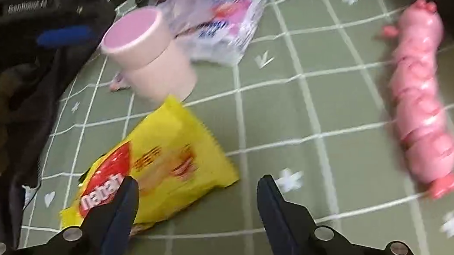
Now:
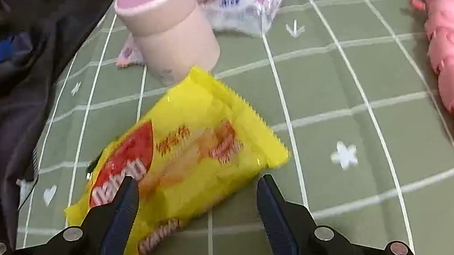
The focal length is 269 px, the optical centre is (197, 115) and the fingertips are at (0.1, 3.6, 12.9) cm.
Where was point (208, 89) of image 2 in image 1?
[177, 117]
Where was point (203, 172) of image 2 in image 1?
[166, 187]
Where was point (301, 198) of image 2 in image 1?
[249, 214]
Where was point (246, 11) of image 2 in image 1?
[219, 43]
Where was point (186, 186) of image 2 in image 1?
[153, 198]
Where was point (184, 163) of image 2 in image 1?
[153, 179]
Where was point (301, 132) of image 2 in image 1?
[253, 157]
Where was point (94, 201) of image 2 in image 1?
[82, 207]
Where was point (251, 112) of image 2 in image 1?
[210, 139]
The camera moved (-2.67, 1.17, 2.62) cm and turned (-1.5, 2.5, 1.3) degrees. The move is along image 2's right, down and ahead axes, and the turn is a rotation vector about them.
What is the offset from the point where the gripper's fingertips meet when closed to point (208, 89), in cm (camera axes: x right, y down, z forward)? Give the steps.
In image 1: (177, 117)
Lens distortion: small
Without the rotation = (177, 117) rotated by (1.5, -2.5, -1.3) degrees = (165, 111)
Disparity in x = 165 - 208 = -43 px
Pixels from centre = 165 - 197 = -32 px
Depth = (focal length * move right - pixels from centre * move ahead) / disparity = (269 * (-2.67) - (-32) * 2.62) / (-43) = (-718.23 - (-83.84)) / (-43) = -634.39 / (-43) = 14.8 cm
Right of the camera = (x - centre x) * depth / focal length = (208 - 197) * 14.8 / 269 = 0.6 cm
Down from the camera = (y - centre y) * depth / focal length = (89 - 115) * 14.8 / 269 = -1.4 cm
Offset = (right, down, depth) - fingertips = (0.6, -1.4, 14.8) - (0.1, 3.6, 12.9) = (0.5, -5.0, 1.9) cm
Would closing now pinch that exact spot? no
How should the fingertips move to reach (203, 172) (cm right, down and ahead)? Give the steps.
In image 1: (166, 187)
Lens distortion: small
Without the rotation = (166, 187) rotated by (1.5, -2.5, -1.3) degrees = (156, 181)
Disparity in x = 156 - 203 = -47 px
Pixels from centre = 156 - 197 = -41 px
Depth = (focal length * move right - pixels from centre * move ahead) / disparity = (269 * (-2.67) - (-41) * 2.62) / (-47) = (-718.23 - (-107.42)) / (-47) = -610.81 / (-47) = 13.0 cm
Right of the camera = (x - centre x) * depth / focal length = (203 - 197) * 13.0 / 269 = 0.3 cm
Down from the camera = (y - centre y) * depth / focal length = (172 - 115) * 13.0 / 269 = 2.8 cm
Offset = (right, down, depth) - fingertips = (0.3, 2.8, 13.0) - (0.1, 3.6, 12.9) = (0.2, -0.8, 0.1) cm
Would closing now pinch that exact spot? yes
